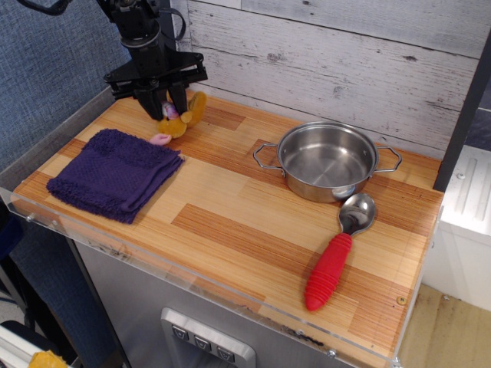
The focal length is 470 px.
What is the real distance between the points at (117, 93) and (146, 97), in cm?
3.1
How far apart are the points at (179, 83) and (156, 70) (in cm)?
2.8
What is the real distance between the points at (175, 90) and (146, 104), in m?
0.04
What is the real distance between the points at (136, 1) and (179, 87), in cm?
10.2
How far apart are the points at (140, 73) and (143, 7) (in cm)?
7.6
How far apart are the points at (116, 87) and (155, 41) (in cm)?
8.2
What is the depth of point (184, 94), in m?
0.49
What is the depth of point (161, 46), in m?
0.46
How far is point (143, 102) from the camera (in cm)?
49.1
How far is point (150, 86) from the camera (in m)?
0.49
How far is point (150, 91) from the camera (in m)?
0.49
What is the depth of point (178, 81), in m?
0.48
